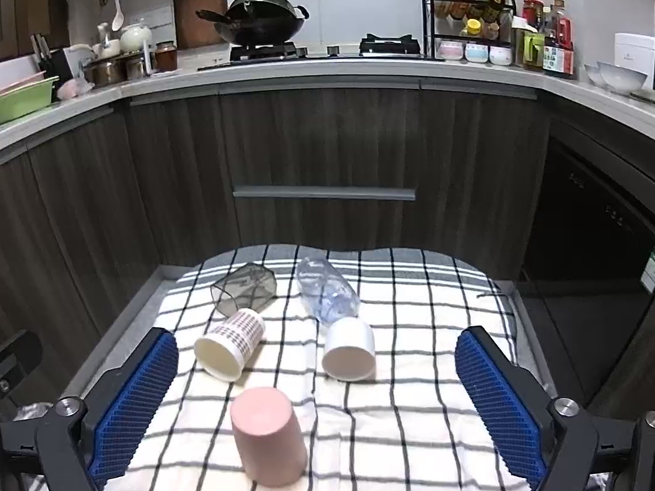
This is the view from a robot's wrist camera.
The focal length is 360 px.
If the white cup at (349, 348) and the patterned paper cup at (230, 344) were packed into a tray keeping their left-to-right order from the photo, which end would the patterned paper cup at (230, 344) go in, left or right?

Left.

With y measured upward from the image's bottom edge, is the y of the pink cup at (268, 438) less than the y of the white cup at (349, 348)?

Yes.

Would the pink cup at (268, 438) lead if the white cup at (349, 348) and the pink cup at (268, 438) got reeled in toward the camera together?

Yes.

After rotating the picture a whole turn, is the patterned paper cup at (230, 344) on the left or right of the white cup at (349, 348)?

Left.

